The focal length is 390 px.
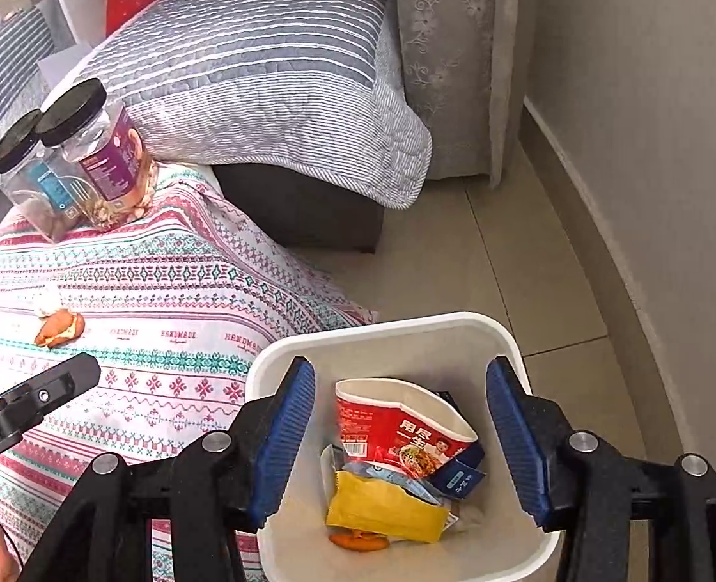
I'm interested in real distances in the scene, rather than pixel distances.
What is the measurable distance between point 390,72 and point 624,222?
0.404 m

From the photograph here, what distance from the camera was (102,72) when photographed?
16.32 inches

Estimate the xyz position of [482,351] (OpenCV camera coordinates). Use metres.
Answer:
(0.109, 0.054, 0.334)

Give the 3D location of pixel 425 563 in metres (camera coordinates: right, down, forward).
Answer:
(0.055, 0.256, 0.302)

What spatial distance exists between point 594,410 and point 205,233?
58.6cm

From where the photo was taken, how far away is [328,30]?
380 millimetres

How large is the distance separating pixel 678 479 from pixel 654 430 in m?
0.549

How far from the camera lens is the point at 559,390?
522mm

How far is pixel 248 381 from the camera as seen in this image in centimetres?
30.9

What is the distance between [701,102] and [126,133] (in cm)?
65.6

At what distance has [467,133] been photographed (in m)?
0.596

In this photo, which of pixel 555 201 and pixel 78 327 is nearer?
pixel 78 327

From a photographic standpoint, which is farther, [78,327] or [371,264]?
[371,264]

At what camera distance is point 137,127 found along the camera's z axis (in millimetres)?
412

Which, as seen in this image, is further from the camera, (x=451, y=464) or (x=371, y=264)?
(x=371, y=264)

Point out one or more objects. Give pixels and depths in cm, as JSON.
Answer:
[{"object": "grey quilted bed", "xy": [275, 63], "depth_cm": 36.5}, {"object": "white trash bin", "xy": [301, 568], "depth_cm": 25.9}, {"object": "blue box", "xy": [459, 476], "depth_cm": 38.5}, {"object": "yellow wrapper", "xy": [383, 508], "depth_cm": 38.1}, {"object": "curtain", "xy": [448, 11], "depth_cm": 41.7}, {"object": "cloth-covered table", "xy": [160, 311], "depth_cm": 35.4}]

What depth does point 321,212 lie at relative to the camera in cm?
56.0

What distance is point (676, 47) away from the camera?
0.906 feet
